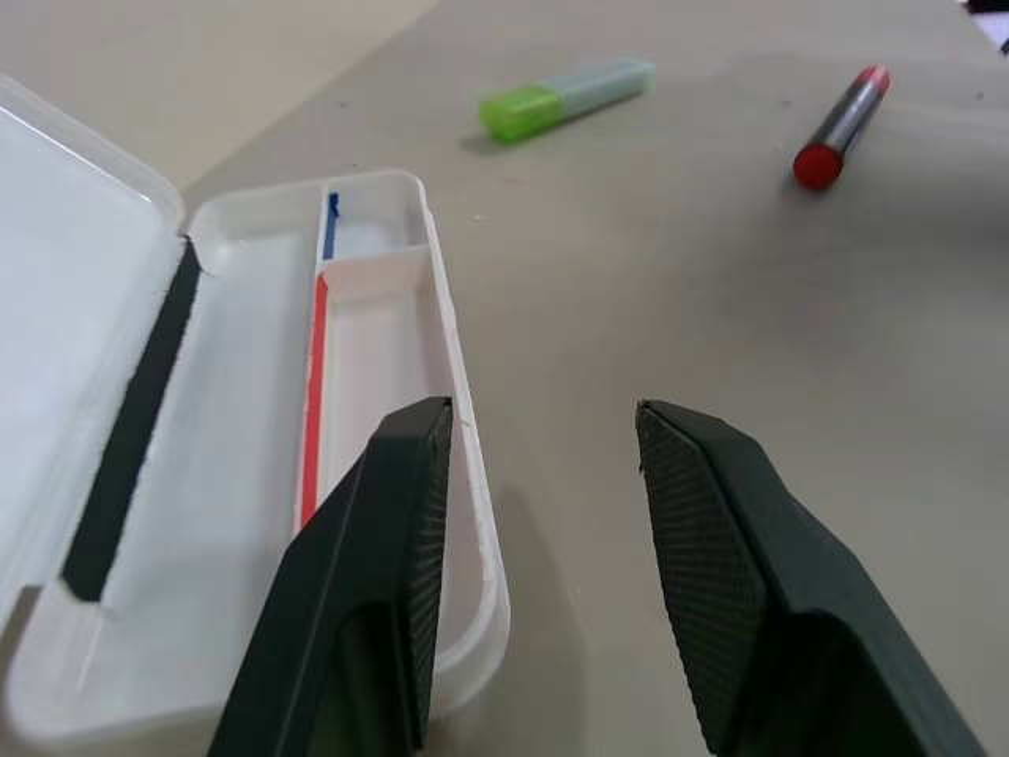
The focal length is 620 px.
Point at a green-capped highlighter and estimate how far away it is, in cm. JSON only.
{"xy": [516, 114], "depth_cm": 27.5}
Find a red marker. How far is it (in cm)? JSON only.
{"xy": [817, 164], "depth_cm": 24.3}
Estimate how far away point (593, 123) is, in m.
0.30
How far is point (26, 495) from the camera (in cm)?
12.6
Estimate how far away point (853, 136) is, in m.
0.26
